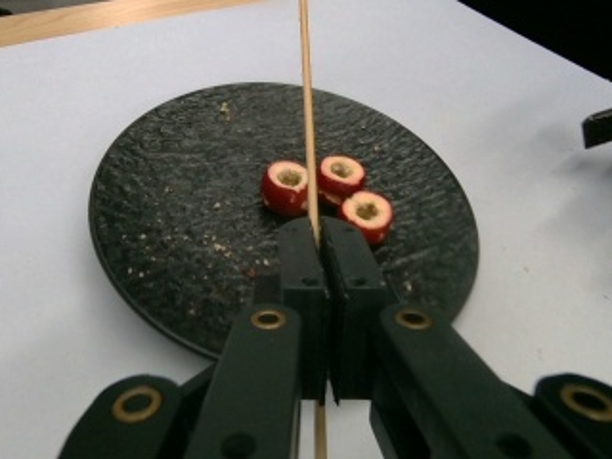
How far is the plate @ (155, 230) from me, looking through this camera, in centimeters? Number only. 20.4
depth from camera for point (39, 243)
Answer in centimeters. Number only. 20.4
Tell me if point (544, 366) is nearer to the camera than 40 cm. yes
Okay, point (153, 171) versus point (477, 138): which one's closer to the camera? point (153, 171)
Tell me the distance between the camera and point (100, 293). Answer in centimeters. Number only. 19.4
Estimate the real-world distance between the plate @ (155, 230) and point (362, 71). Answer in centimeters. Number only. 25.5
